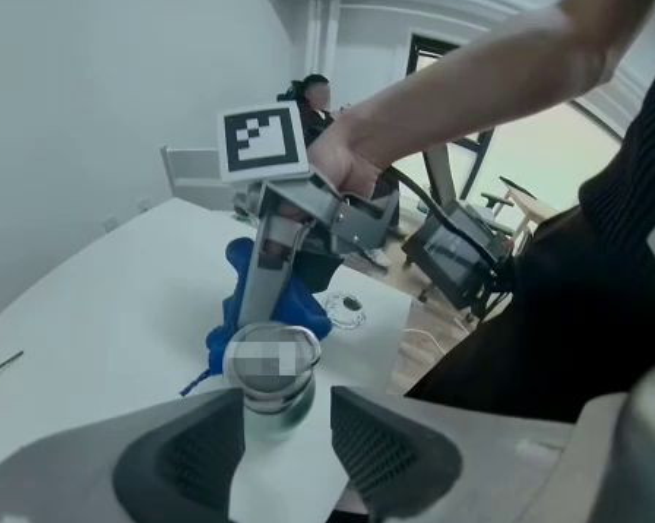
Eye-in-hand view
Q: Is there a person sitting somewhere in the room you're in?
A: Yes, someone is seated in the background.
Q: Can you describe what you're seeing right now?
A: Someone is holding a gripper device with a square black-and-white marker on it next to a lidded container and a blue item on a white table, while another person sits in the background.
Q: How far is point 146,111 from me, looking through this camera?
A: Point 146,111 is at a depth of 90.2 cm.
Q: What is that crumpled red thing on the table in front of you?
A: It's blue, not red, and looks soft and crumpled.
